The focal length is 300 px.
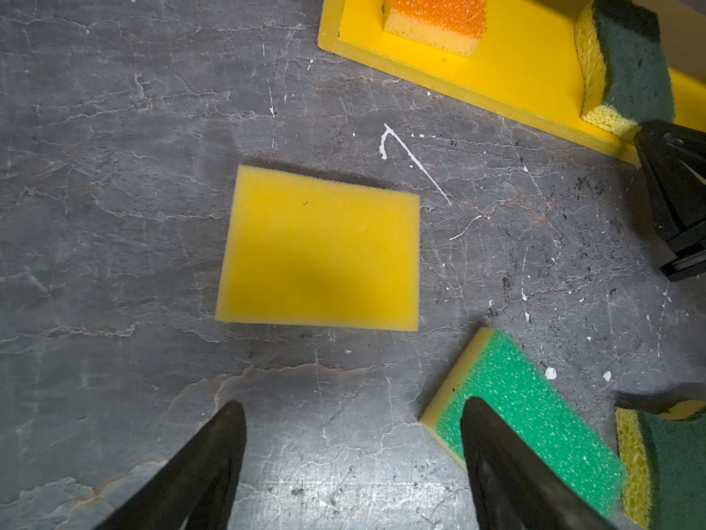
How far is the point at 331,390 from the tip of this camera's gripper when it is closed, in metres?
0.07

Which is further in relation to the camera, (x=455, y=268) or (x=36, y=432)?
(x=455, y=268)

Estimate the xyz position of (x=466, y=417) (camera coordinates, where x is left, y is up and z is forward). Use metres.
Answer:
(-0.036, -0.045, 0.096)

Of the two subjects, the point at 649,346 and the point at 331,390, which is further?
the point at 649,346

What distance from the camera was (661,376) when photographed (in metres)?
0.23

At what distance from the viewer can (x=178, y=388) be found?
149 millimetres

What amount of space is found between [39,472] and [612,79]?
40.9 cm

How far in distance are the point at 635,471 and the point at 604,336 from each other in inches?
3.17

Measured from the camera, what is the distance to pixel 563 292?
0.22 meters

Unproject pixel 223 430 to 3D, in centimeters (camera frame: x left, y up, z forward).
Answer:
(3.5, -4.2, 8.3)

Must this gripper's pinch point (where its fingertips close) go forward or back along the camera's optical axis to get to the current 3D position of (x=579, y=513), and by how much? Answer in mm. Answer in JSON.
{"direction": "back", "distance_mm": 40}

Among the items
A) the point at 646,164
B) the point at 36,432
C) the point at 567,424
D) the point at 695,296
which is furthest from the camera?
the point at 695,296

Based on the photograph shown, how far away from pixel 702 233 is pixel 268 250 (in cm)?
27.8

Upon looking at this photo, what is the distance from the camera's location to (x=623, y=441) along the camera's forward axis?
20.8 centimetres

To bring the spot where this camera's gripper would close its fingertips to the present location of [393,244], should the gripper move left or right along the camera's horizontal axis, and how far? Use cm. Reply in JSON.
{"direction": "right", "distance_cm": 2.2}

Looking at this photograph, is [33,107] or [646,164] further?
[646,164]

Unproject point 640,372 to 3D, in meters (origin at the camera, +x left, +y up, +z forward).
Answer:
(-0.218, -0.076, 0.226)

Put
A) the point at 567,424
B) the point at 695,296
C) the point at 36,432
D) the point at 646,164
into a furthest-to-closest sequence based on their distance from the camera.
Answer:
the point at 695,296
the point at 646,164
the point at 567,424
the point at 36,432

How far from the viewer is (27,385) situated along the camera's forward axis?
13.5 centimetres

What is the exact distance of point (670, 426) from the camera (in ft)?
0.65

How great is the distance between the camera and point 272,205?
0.14 m

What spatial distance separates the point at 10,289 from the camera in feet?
0.45

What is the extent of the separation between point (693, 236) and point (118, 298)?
0.35 m

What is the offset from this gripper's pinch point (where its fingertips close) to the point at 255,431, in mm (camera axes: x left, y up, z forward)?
(50, -32, 59)

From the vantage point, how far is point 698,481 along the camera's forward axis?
19.2 centimetres
